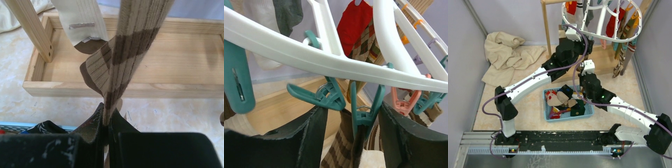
**Question:** Depth to the spot at pixel (386, 104), please.
**Answer:** 12.3 centimeters

**Question:** Depth to the teal clip at (365, 117), please.
**Answer:** 12.3 centimeters

**Question:** Depth to the spot at pixel (420, 130), please.
**Answer:** 7.2 centimeters

**Question:** Depth to the spot at pixel (332, 42), please.
**Answer:** 11.2 centimeters

**Question:** Depth to the spot at pixel (310, 149), please.
**Answer:** 9.4 centimeters

